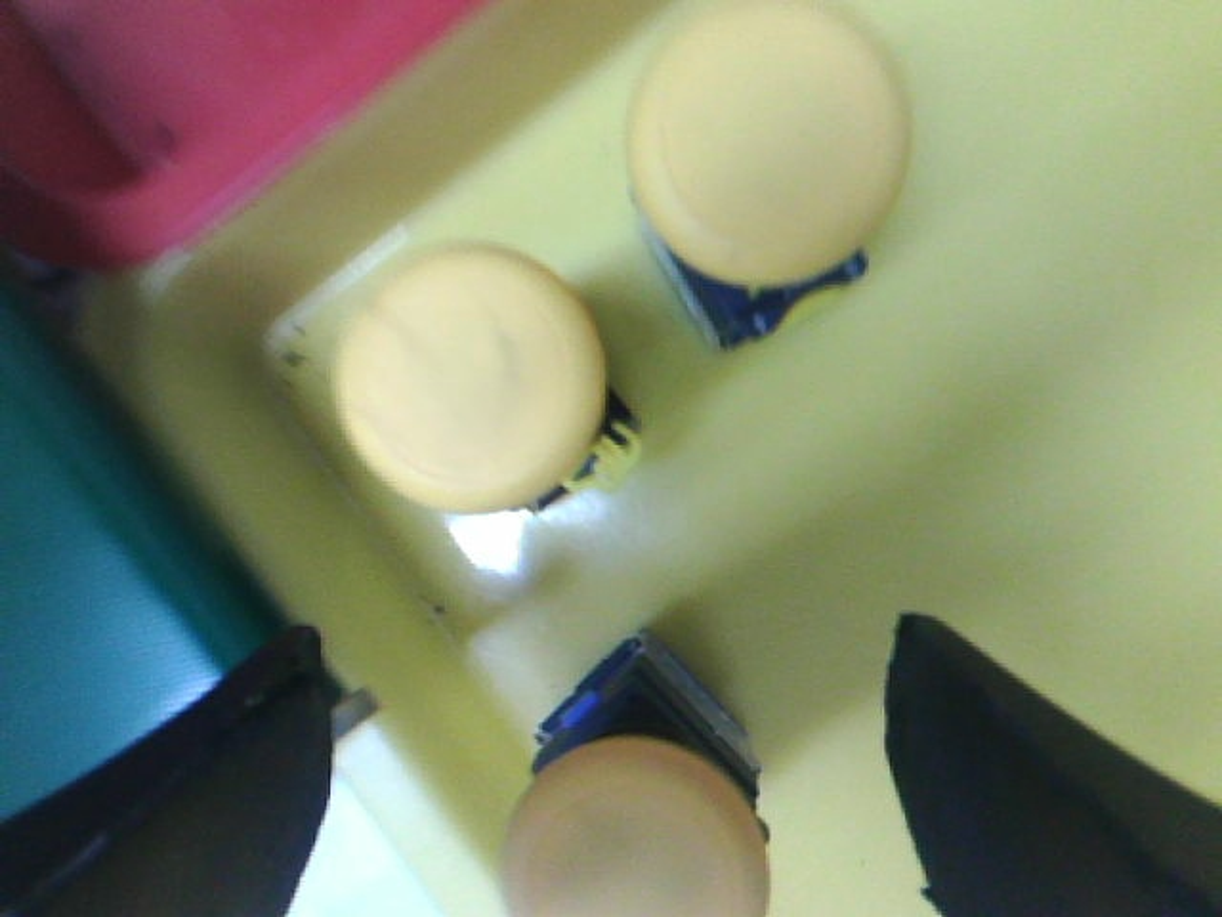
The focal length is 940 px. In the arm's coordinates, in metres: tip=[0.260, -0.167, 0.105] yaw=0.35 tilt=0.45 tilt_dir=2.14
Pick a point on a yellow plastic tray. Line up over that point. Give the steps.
Yellow plastic tray: pixel (978, 440)
Spot straight below the gripper: (668, 616)
Error right in the picture ≈ 0.067 m
Error up in the picture ≈ 0.036 m
Picture right, in the arm's axes = (cos(yaw), sin(yaw)) = (cos(0.35), sin(0.35)) = (0.939, 0.343)
Picture up, in the arm's axes = (-sin(yaw), cos(yaw)) = (-0.343, 0.939)
Move = error right · picture right + error up · picture up = 0.067 · (0.939, 0.343) + 0.036 · (-0.343, 0.939) = (0.051, 0.057) m
New position = tip + move = (0.260, -0.167) + (0.051, 0.057) = (0.311, -0.110) m
Distance to move = √(0.051² + 0.057²) = 0.076 m
Lined up before moving (within 0.02 m)? 0.076 ≥ 0.02, so no
